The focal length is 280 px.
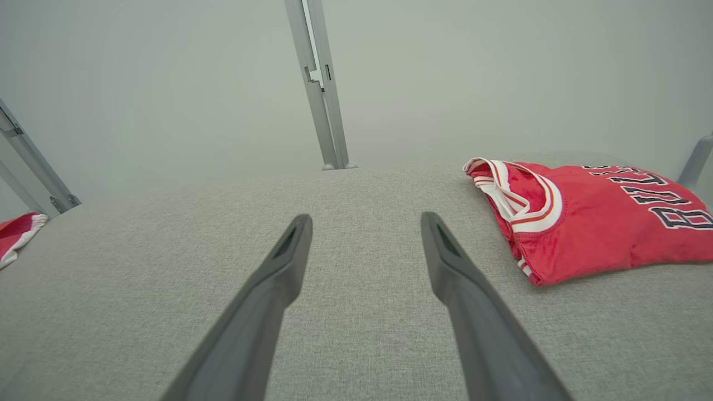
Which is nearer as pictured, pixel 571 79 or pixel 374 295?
pixel 374 295

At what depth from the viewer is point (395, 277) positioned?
259mm

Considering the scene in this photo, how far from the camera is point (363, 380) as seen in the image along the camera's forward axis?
193mm

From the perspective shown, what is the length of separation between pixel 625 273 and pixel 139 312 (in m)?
0.45

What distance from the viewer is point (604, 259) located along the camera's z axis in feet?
0.73

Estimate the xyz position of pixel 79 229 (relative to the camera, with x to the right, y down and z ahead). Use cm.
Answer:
(-46.0, 5.0, 43.9)

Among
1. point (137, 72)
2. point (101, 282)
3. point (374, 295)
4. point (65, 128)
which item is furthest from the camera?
point (65, 128)

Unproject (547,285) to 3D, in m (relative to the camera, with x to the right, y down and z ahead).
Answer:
(0.160, 0.073, 0.230)

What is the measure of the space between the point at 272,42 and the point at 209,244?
524mm

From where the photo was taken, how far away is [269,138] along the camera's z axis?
2.552 feet

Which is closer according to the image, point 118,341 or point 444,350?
point 444,350

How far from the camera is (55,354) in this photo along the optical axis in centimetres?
24.4

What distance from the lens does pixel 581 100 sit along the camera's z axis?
2.055 feet

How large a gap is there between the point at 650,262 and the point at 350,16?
2.095ft

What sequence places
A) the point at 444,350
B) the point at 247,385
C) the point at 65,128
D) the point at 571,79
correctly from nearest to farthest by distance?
1. the point at 247,385
2. the point at 444,350
3. the point at 571,79
4. the point at 65,128

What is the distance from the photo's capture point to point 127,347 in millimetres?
240

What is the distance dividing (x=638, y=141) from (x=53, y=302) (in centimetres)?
113.8

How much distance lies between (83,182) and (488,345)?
1323 millimetres

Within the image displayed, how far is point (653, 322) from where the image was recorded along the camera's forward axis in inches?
7.57

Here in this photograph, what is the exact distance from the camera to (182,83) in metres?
0.71

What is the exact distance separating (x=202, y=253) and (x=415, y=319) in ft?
0.84

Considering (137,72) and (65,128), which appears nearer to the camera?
(137,72)

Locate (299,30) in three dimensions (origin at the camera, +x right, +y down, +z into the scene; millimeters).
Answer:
(-133, -387, 623)
